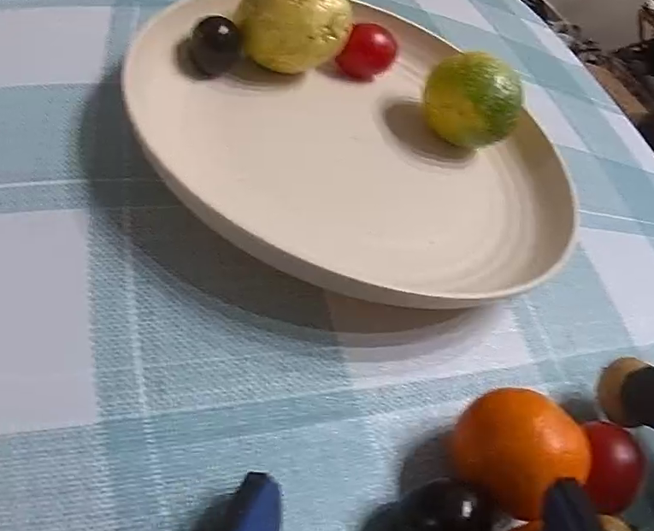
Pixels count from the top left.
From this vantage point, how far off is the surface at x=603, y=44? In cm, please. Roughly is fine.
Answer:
Approximately 193 centimetres
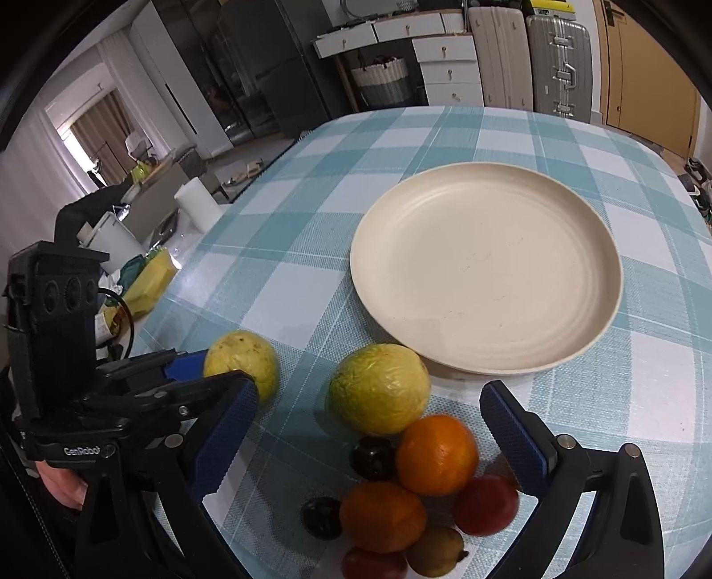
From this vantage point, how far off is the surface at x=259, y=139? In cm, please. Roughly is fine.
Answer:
Approximately 223 centimetres
